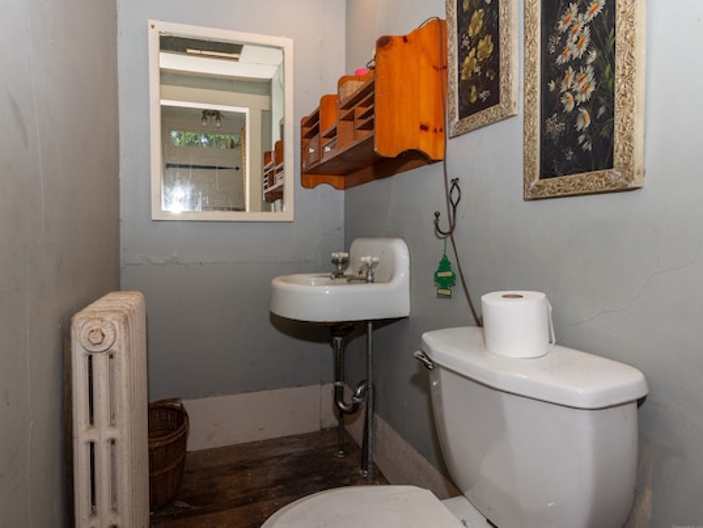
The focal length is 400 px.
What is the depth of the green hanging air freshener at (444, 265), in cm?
122.0
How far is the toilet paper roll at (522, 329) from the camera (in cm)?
76.1
